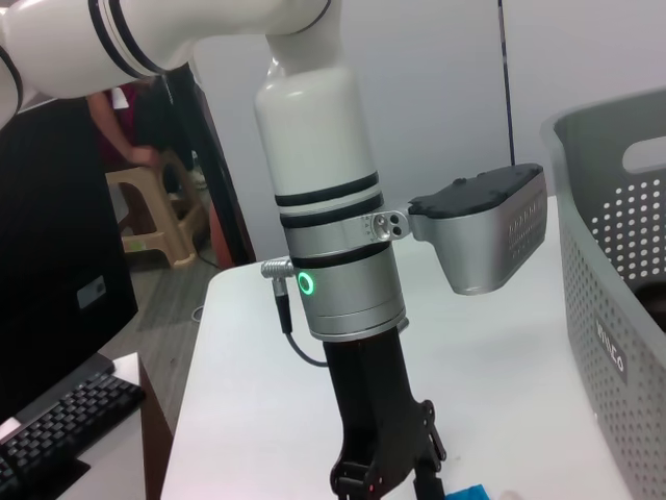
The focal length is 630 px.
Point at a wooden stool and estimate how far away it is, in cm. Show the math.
Pixel: (174, 233)
Opposite edges: (140, 166), (178, 265)
Size in pixels = sqrt((178 - 140)^2 + (265 - 166)^2) = 106 px
Actual size ≈ 45.4 cm
Distance from the camera = focal length * actual size / size in pixels = 630 * 45.4 / 106 = 269.8 cm
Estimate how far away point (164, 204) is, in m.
2.60
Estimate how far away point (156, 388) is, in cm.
197.2
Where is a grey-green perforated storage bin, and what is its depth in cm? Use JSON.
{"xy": [611, 207], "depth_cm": 52.0}
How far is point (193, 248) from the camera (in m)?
2.74
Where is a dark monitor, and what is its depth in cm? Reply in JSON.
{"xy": [66, 283], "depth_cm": 86.0}
